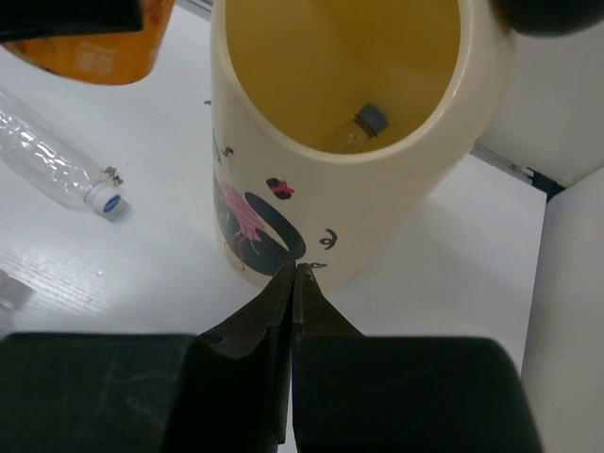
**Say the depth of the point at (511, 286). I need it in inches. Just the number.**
19.6

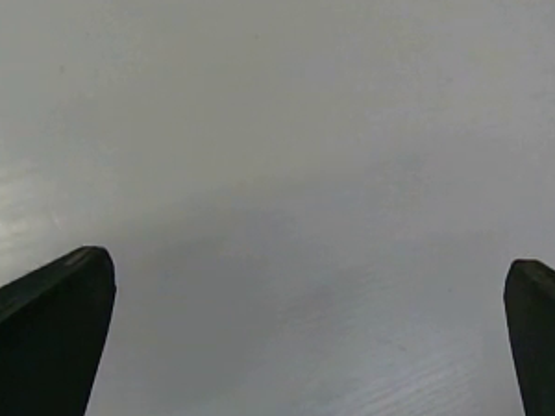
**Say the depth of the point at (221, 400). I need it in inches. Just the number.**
11.3

